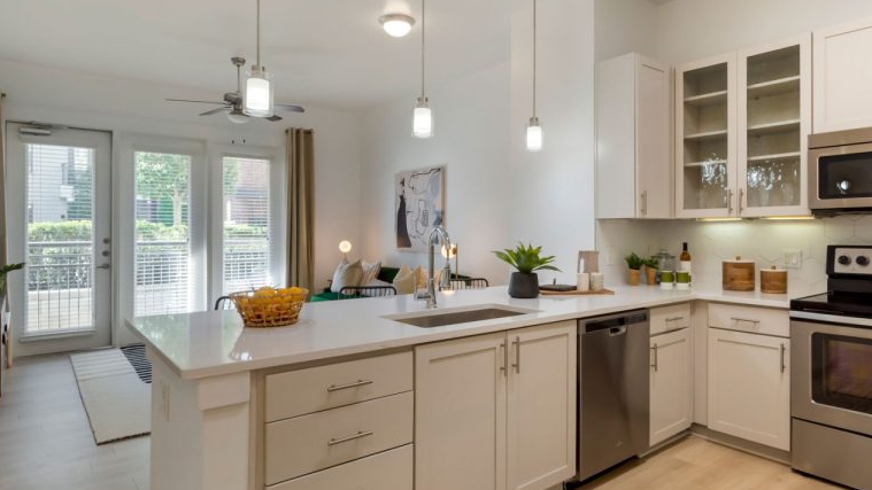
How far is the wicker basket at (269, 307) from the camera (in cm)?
193.4
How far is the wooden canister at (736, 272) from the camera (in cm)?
321.9
